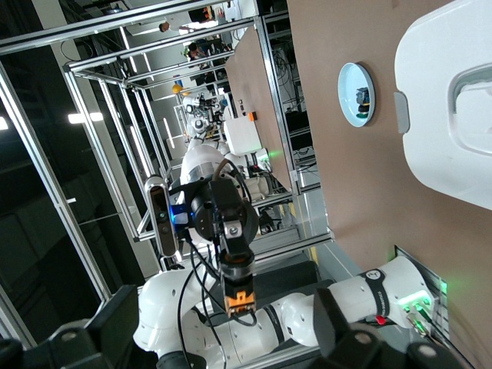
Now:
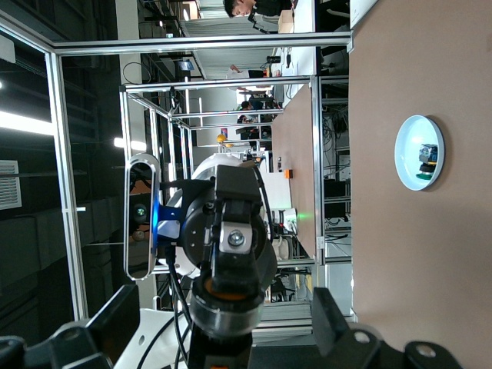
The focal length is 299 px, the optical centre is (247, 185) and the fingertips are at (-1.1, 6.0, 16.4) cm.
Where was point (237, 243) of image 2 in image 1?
[234, 231]
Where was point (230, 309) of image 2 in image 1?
[239, 266]
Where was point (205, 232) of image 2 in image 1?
[213, 225]
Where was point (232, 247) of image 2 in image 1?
[232, 234]
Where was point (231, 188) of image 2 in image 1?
[224, 202]
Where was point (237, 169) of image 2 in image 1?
[222, 184]
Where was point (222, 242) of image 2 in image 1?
[227, 233]
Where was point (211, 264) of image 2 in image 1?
[223, 244]
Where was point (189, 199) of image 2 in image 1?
[190, 197]
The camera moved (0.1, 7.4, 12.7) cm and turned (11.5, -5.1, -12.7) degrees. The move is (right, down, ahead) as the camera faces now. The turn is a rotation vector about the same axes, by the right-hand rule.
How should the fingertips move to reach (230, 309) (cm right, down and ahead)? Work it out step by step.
Same point in image 1: (239, 266)
Lens distortion: small
Corrected for the turn = (239, 266) rotated by (-11.5, 5.1, 12.7) degrees = (240, 333)
Disparity in y = 333 - 309 = 24 px
Pixels from centre = 333 - 185 = 148 px
Depth = (focal length * move down - pixels from centre * move ahead) / disparity = (299 * 7.4 - 148 * 12.7) / 24 = (2212.6 - 1879.6) / 24 = 333 / 24 = 13.9 cm
Right of the camera = (x - centre x) * depth / focal length = (230 - 247) * 13.9 / 299 = -0.8 cm
Down from the camera = (y - centre y) * depth / focal length = (309 - 185) * 13.9 / 299 = 5.8 cm
From the fingertips = (right, down, depth) - fingertips = (-0.8, 5.8, 13.9) - (-1.1, 6.0, 16.4) = (0.3, -0.2, -2.5) cm
Between the fingers? maybe
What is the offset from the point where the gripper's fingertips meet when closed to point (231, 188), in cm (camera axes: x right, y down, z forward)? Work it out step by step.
Same point in image 1: (224, 202)
Lens distortion: small
Corrected for the turn = (224, 202) rotated by (-11.5, 5.1, 12.7) degrees = (240, 260)
Disparity in y = 260 - 188 = 72 px
Pixels from centre = 260 - 185 = 75 px
Depth = (focal length * move down - pixels from centre * move ahead) / disparity = (299 * 7.4 - 75 * 12.7) / 72 = (2212.6 - 952.5) / 72 = 1260.1 / 72 = 17.5 cm
Right of the camera = (x - centre x) * depth / focal length = (231 - 247) * 17.5 / 299 = -0.9 cm
Down from the camera = (y - centre y) * depth / focal length = (188 - 185) * 17.5 / 299 = 0.2 cm
From the fingertips = (right, down, depth) - fingertips = (-0.9, 0.2, 17.5) - (-1.1, 6.0, 16.4) = (0.2, -5.8, 1.1) cm
Between the fingers? no
